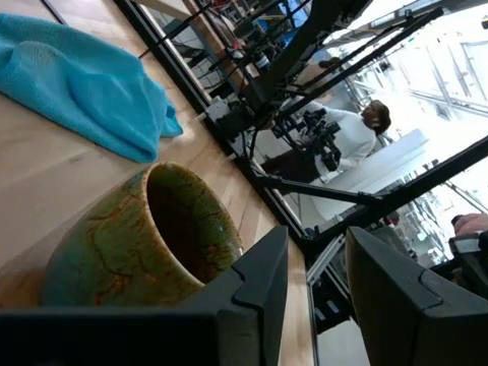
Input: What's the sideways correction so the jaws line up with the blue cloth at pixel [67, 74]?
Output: 251mm to the left
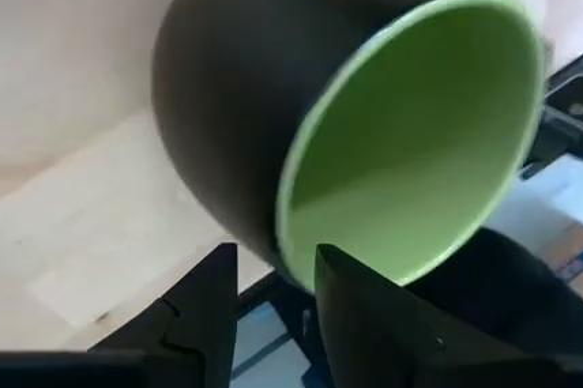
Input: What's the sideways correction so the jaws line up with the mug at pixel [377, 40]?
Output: 17mm to the right
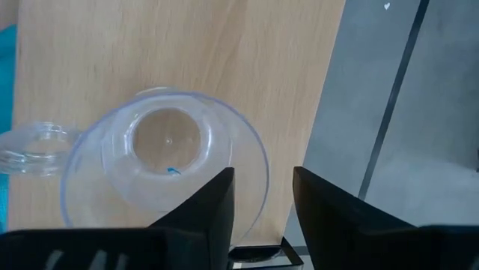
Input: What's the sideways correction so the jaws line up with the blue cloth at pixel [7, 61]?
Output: 226mm to the left
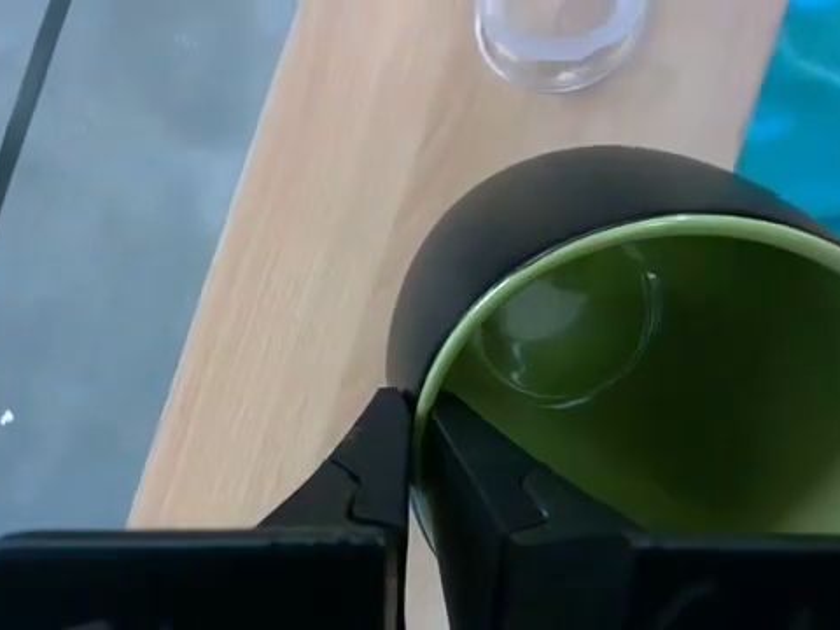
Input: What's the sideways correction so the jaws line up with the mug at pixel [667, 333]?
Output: 71mm to the right
